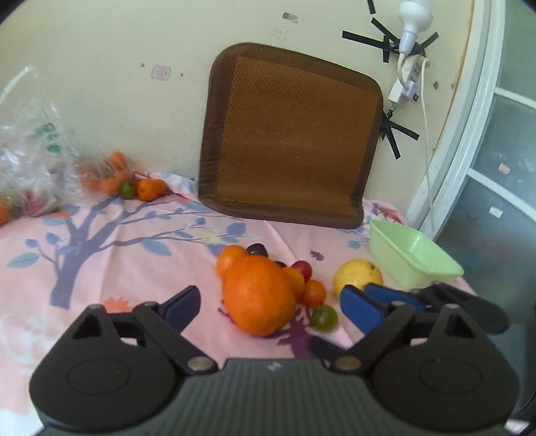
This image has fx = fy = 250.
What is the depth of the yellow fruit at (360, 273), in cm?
29.6
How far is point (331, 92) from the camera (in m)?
0.441
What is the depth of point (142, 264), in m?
0.248
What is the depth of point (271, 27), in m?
0.354
